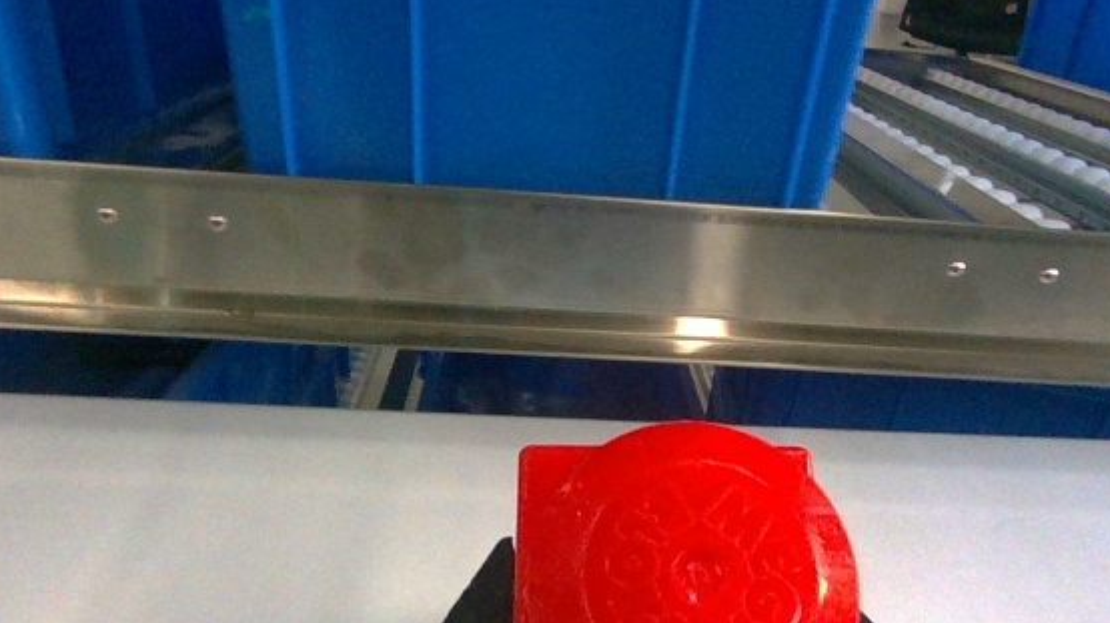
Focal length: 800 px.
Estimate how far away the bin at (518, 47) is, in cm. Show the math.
Real size: about 31.6 cm
Endpoints: (229, 47), (862, 47)
Size in pixels = 862 - 229 = 633 px
Distance from the camera = focal length * real size / size in pixels = 800 * 31.6 / 633 = 39.9 cm
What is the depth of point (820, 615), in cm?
6.9
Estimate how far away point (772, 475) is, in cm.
7.5
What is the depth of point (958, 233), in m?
0.443
